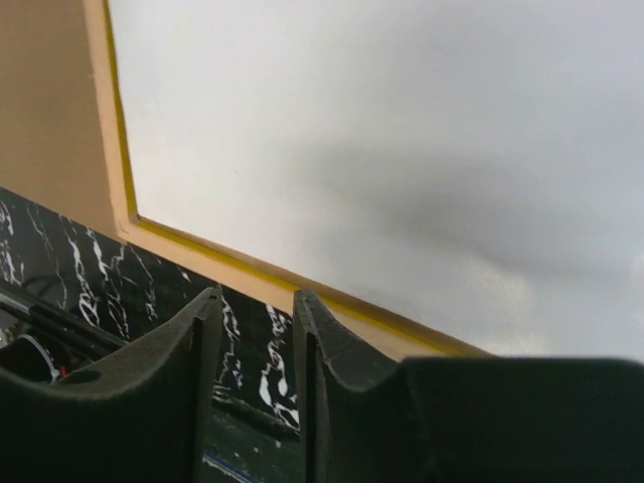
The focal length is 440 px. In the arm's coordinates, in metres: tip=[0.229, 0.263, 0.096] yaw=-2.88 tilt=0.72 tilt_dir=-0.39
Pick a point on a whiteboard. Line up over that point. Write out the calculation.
Whiteboard: pixel (435, 150)
Going straight down, the gripper lands at: (356, 220)
Error right in the picture ≈ 0.032 m
Error up in the picture ≈ 0.038 m
Picture right, in the arm's axes = (cos(yaw), sin(yaw)) = (cos(-2.88), sin(-2.88)) = (-0.966, -0.259)
Picture up, in the arm's axes = (-sin(yaw), cos(yaw)) = (0.259, -0.966)
Move = error right × picture right + error up × picture up = 0.032 × (-0.966, -0.259) + 0.038 × (0.259, -0.966) = (-0.021, -0.045) m
Goal = tip + move = (0.229, 0.263) + (-0.021, -0.045) = (0.208, 0.218) m
Length of the move = √((-0.021)² + (-0.045)²) = 0.050 m
Lined up to begin with (within 0.02 m)? 0.050 ≥ 0.02, so no
